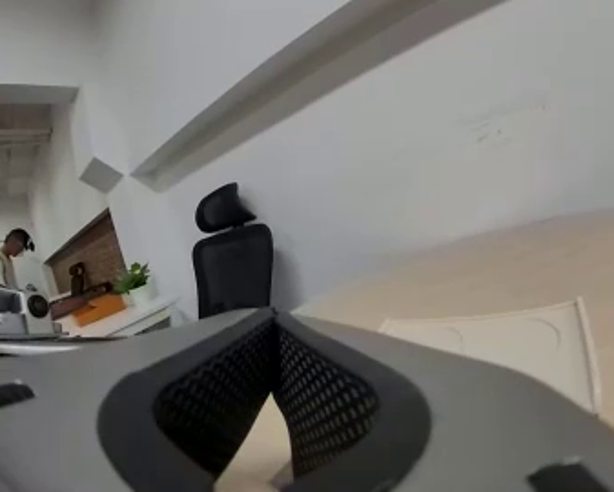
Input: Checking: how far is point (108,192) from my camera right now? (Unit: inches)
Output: 58.8 in
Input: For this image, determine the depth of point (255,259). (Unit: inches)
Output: 39.8 in
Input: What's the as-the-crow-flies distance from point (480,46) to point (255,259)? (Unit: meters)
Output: 0.983 m
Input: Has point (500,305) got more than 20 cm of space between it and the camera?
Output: yep
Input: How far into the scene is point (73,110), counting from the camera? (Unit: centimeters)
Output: 123.4 cm
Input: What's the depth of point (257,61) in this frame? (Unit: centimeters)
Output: 71.3 cm
